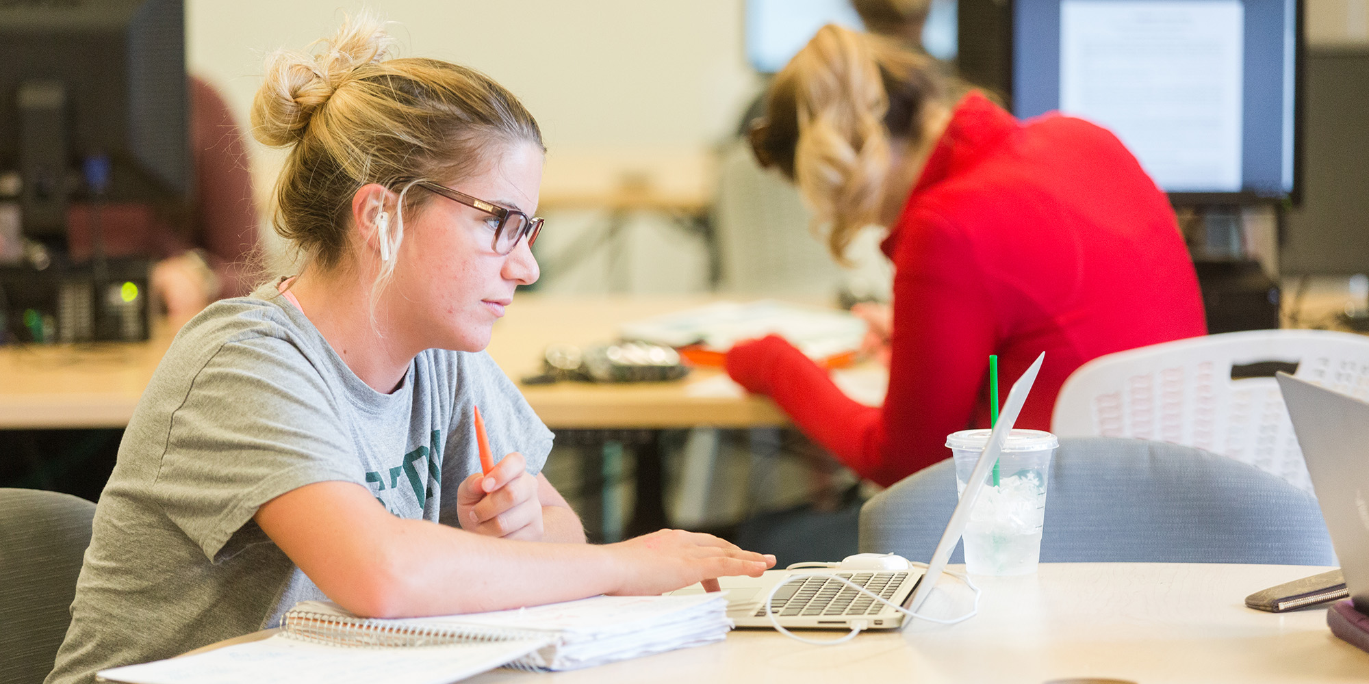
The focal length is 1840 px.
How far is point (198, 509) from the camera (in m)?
1.163
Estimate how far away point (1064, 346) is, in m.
1.683
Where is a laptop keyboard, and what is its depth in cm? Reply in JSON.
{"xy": [834, 595], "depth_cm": 116.0}
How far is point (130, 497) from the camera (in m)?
1.217
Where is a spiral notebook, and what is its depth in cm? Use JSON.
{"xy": [535, 622], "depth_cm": 106.9}
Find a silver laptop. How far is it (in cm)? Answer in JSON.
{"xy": [884, 583], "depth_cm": 117.4}
